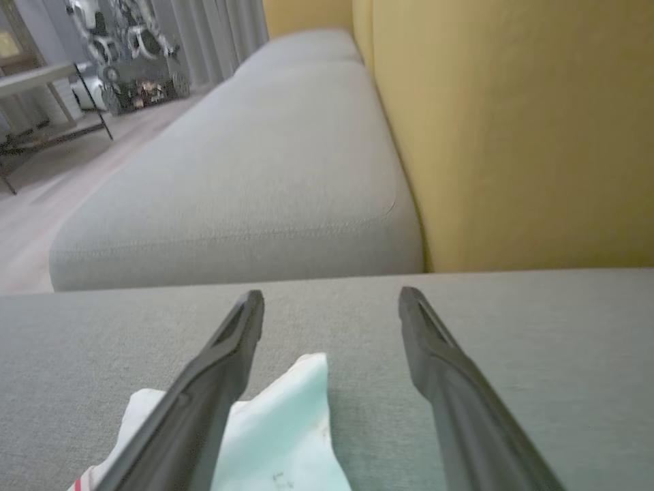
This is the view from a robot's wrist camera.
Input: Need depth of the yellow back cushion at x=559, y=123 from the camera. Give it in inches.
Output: Looks like 11.5 in.
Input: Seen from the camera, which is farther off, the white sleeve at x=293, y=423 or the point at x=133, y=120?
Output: That's the point at x=133, y=120.
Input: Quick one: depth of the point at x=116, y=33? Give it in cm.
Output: 289.2 cm or so.
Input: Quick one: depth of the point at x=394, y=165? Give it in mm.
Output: Approximately 549 mm.
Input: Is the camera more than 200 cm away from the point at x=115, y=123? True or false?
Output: true
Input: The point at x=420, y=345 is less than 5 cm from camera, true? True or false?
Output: false
